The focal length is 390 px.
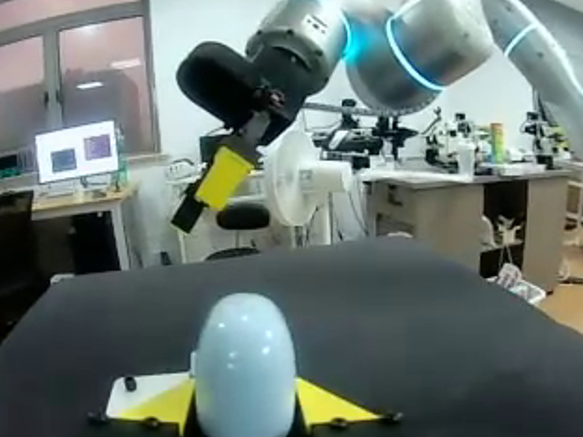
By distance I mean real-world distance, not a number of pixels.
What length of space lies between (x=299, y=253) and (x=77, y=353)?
42.4cm

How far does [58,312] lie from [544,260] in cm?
209.5

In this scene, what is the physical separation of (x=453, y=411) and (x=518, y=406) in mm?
60

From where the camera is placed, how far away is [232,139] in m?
0.270

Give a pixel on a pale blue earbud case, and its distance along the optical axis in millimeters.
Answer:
(245, 376), 83 millimeters

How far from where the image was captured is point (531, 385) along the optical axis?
281 millimetres

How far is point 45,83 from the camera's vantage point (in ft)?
8.053

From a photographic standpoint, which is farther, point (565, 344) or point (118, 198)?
point (118, 198)

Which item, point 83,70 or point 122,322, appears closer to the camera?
point 122,322

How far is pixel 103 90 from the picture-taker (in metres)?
2.568

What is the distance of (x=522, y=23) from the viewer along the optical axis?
525 millimetres

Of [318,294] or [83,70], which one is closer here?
[318,294]

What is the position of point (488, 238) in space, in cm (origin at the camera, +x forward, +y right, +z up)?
(171.7, 94.9, -8.4)

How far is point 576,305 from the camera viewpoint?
1.670m

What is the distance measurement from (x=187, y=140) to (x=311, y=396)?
2.724 meters

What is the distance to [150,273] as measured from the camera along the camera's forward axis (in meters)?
0.648

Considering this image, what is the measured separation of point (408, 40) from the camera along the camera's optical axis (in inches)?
14.40

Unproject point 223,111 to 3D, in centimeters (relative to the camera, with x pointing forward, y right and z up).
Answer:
(35.4, -6.2, 10.1)
